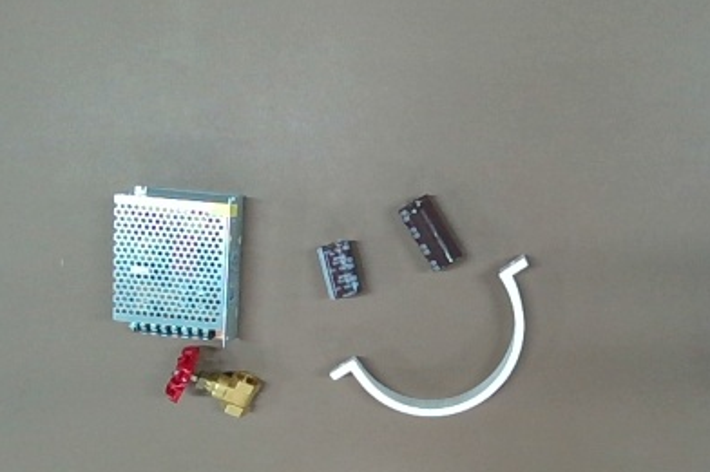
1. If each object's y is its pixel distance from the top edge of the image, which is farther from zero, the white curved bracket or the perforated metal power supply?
the white curved bracket
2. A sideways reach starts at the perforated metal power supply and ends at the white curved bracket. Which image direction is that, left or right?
right
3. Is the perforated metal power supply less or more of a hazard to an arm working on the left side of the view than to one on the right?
more
